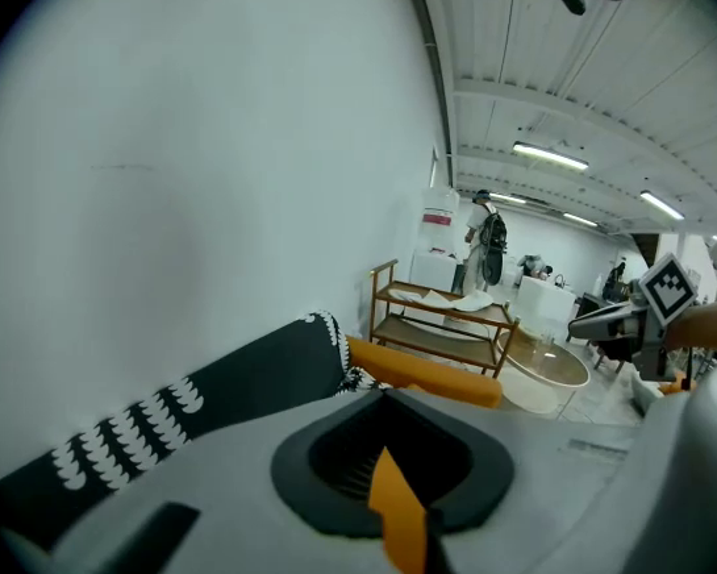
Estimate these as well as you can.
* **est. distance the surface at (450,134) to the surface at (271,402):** 3.54 m
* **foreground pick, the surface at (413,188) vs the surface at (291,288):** the surface at (291,288)
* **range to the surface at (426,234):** 1.30 m
